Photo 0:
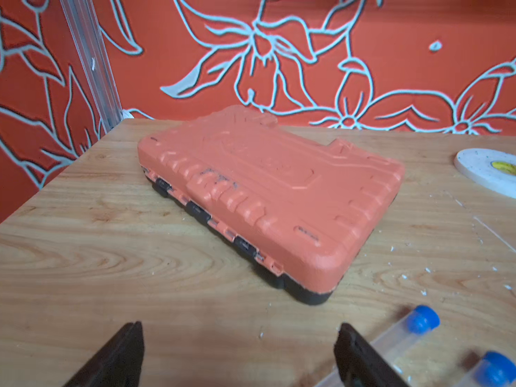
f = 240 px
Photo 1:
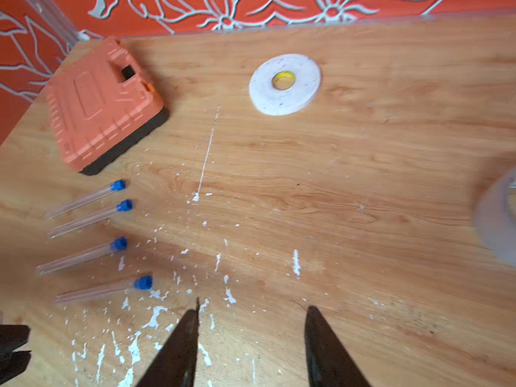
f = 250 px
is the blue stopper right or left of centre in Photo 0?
Right.
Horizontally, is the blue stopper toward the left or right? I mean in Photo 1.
Left.
